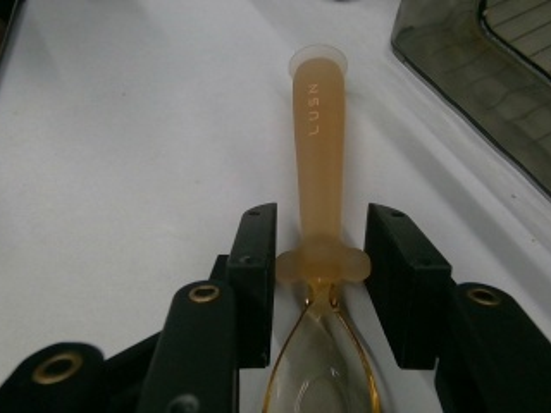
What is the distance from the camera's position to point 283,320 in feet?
0.291

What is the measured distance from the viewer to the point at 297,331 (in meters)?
0.086

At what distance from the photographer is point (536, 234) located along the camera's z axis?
0.114m

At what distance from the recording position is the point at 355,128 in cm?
13.5

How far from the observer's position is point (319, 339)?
0.085 m

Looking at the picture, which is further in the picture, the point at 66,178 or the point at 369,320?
the point at 66,178

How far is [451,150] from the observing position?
0.129 metres

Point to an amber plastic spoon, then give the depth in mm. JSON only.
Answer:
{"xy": [315, 129], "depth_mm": 99}

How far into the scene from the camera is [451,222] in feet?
0.384

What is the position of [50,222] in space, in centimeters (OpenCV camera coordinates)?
(-7.2, 0.5, 12.1)

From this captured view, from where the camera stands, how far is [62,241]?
118 mm

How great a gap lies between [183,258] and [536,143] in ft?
0.375

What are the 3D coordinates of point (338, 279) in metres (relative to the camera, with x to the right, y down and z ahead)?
(0.014, 0.016, 0.084)

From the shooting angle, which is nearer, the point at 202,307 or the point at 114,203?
the point at 202,307

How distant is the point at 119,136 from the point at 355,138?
3.35 inches

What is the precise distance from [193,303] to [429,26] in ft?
0.402

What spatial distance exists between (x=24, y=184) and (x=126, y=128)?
0.039m

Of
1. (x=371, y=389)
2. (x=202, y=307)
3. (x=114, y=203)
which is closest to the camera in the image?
(x=202, y=307)
